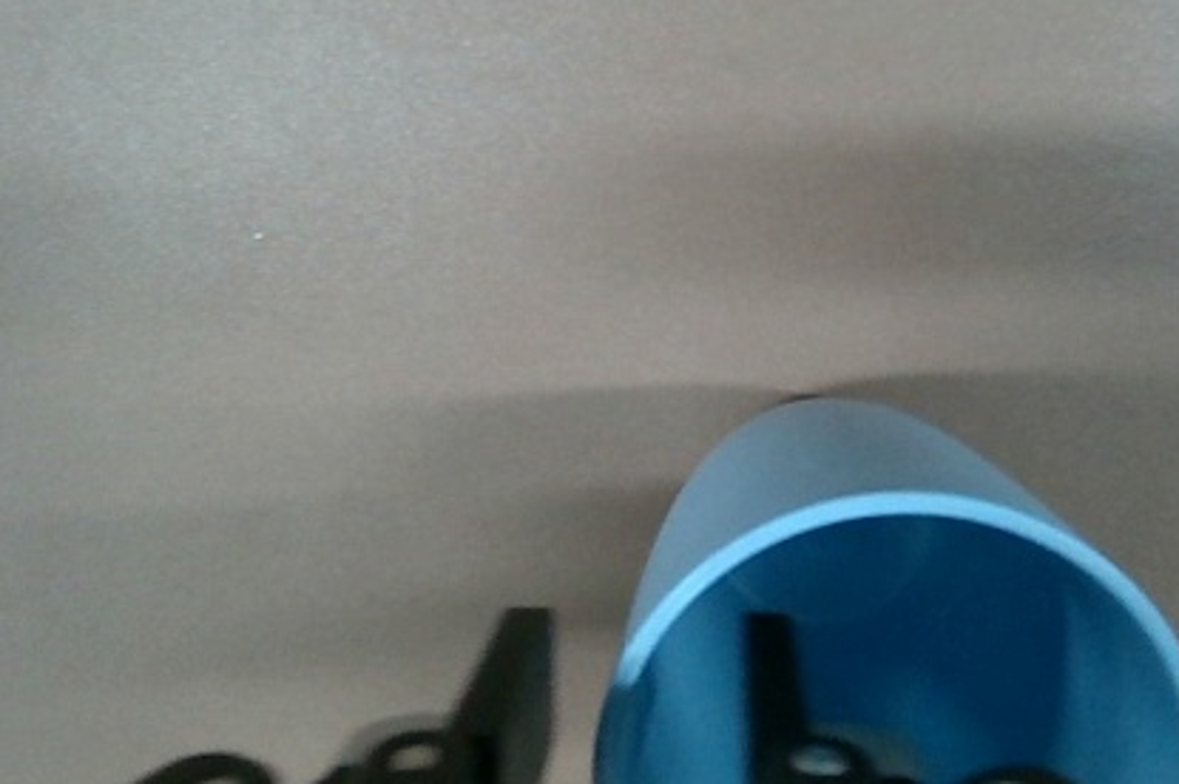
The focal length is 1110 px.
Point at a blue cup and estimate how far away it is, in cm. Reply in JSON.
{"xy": [973, 643], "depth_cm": 21.5}
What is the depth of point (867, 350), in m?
0.24
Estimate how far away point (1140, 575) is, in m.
0.24
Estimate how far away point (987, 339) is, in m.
0.24
